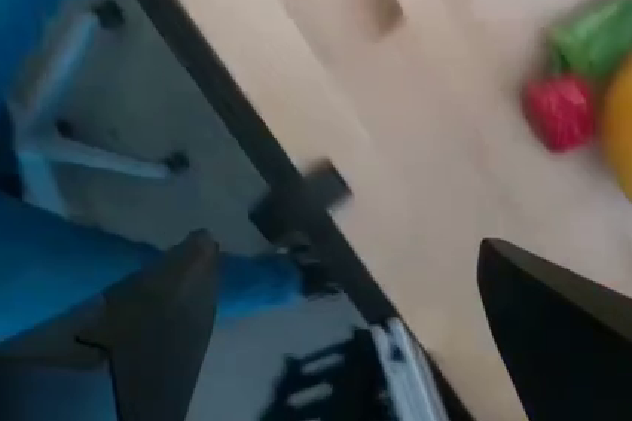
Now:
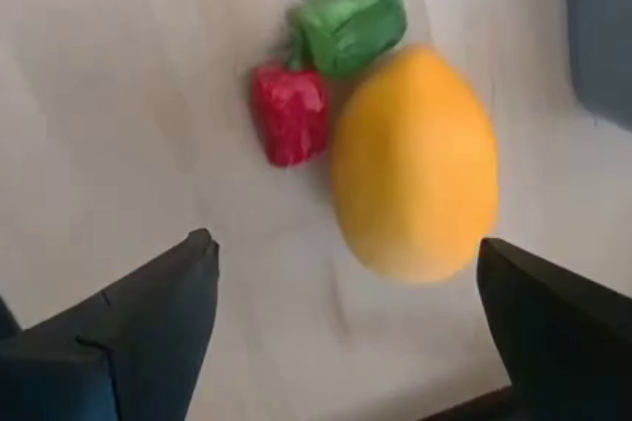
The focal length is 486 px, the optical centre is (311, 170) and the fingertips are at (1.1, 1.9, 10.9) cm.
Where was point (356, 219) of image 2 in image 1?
out of view
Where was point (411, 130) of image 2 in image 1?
out of view
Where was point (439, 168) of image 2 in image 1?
out of view
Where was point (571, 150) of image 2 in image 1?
out of view
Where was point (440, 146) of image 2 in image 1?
out of view
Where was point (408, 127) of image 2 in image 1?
out of view
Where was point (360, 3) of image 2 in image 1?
[604, 13]
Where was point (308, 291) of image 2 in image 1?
[604, 252]
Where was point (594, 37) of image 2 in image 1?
out of view
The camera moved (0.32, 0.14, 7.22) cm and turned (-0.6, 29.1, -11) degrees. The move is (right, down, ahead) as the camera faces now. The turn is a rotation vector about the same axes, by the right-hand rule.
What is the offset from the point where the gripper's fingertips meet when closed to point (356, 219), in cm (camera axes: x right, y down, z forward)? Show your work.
In image 1: out of view, so can't triangulate
Depth ≈ 13.9 cm
Right of the camera = (x − centre x) × depth ÷ focal length = (356 − 311) × 13.9 ÷ 486 = 1.3 cm
Down from the camera = (y − centre y) × depth ÷ focal length = (219 − 170) × 13.9 ÷ 486 = 1.4 cm
From the fingertips = (right, down, depth) − fingertips = (1.3, 1.4, 13.9) − (1.1, 1.9, 10.9) = (0.2, -0.5, 3.0) cm
Between the fingers? no
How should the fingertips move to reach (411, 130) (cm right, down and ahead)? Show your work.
In image 1: out of view, so can't triangulate
Depth ≈ 12.8 cm
Right of the camera = (x − centre x) × depth ÷ focal length = (411 − 311) × 12.8 ÷ 486 = 2.6 cm
Down from the camera = (y − centre y) × depth ÷ focal length = (130 − 170) × 12.8 ÷ 486 = -1.1 cm
From the fingertips = (right, down, depth) − fingertips = (2.6, -1.1, 12.8) − (1.1, 1.9, 10.9) = (1.5, -3.0, 1.9) cm
Between the fingers? no
